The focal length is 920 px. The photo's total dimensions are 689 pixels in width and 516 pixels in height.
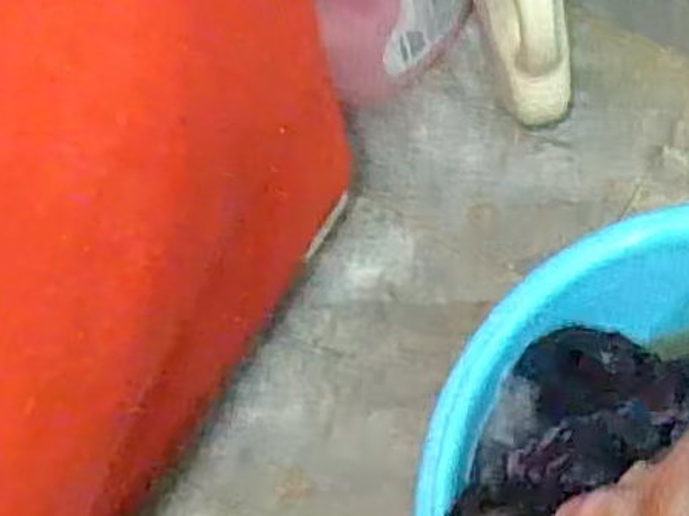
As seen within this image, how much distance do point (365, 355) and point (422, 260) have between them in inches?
4.14

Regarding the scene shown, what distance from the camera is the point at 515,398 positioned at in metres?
0.548

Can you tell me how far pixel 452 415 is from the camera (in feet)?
1.724

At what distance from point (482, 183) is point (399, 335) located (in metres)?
0.176

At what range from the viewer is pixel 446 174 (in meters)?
0.913

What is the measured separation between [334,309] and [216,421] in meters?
0.139

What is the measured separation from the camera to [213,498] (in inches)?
32.45

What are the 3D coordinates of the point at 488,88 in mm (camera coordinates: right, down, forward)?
(148, -177, 946)

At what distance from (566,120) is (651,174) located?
0.102 m

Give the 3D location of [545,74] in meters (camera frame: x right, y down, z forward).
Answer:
(0.177, -0.164, 0.802)

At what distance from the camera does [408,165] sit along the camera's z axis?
92.4 cm

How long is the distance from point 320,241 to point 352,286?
0.055 meters

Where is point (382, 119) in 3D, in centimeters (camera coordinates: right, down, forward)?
(4.0, -13.8, 93.0)

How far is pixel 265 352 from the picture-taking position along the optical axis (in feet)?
2.879

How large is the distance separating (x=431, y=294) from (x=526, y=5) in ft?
0.913

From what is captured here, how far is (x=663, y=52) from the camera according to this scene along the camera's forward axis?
0.874 metres

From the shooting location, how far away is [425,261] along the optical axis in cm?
87.6

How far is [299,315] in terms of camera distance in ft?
2.882
